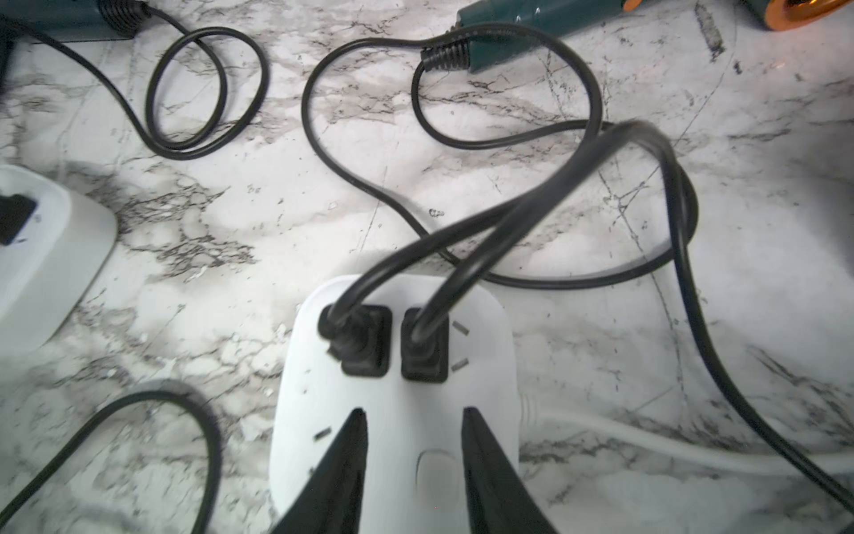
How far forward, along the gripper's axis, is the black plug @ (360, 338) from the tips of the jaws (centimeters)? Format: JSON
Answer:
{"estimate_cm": 2.2}
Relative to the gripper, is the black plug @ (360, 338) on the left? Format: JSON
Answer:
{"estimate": true}
